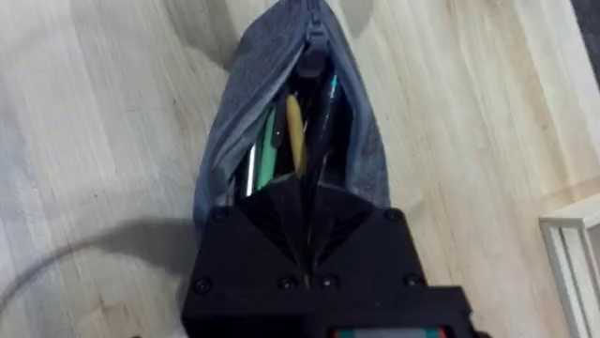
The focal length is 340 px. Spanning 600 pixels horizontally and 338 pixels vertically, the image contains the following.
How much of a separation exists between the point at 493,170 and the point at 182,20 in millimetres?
305

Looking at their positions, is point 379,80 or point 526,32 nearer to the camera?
point 379,80

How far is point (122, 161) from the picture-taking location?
232 millimetres

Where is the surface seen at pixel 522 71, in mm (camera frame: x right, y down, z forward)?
(228, -96, 357)

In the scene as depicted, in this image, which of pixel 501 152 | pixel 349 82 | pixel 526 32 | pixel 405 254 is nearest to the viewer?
pixel 405 254

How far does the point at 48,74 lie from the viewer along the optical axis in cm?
22.4

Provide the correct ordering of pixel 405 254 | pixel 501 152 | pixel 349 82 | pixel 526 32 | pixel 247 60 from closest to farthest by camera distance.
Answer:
pixel 405 254 < pixel 349 82 < pixel 247 60 < pixel 501 152 < pixel 526 32

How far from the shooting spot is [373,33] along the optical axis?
0.31m

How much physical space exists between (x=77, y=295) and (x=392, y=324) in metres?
0.20

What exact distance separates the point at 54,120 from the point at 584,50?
1.708 ft

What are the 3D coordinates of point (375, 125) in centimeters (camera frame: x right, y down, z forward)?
(4.1, -2.2, 19.9)

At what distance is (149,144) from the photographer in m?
0.24

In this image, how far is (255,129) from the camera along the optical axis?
7.63 inches

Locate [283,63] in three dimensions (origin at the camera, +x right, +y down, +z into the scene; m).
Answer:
(-0.012, -0.058, 0.199)

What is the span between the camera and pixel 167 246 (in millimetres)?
234

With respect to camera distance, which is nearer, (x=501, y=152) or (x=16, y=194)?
(x=16, y=194)

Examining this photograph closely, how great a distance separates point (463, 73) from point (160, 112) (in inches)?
10.86

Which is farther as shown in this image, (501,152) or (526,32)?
(526,32)

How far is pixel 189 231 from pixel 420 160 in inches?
7.91

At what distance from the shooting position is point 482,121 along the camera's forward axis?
1.092 feet

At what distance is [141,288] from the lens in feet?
0.74

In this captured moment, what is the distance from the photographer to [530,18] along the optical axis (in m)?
0.37

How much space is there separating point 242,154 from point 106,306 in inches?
5.35
